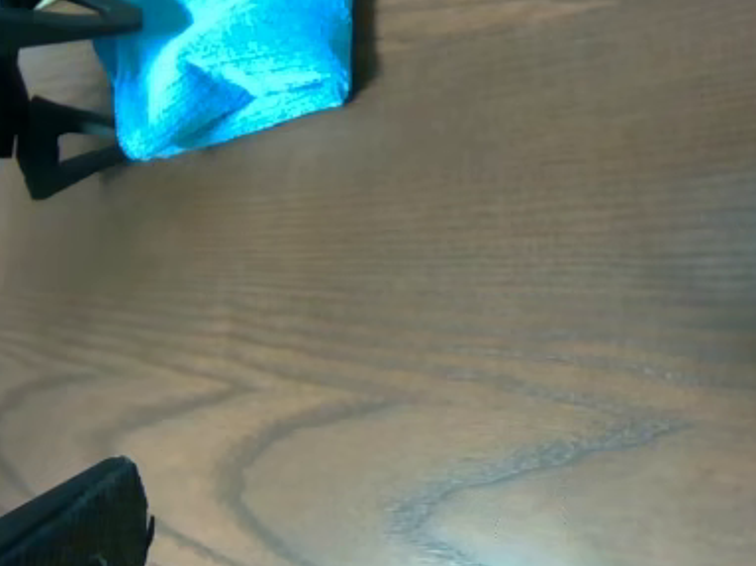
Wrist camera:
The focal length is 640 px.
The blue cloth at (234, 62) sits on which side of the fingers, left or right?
Left.
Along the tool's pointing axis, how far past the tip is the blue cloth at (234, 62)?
261 mm.
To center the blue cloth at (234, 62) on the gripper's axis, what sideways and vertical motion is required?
105 mm left and 31 mm up.
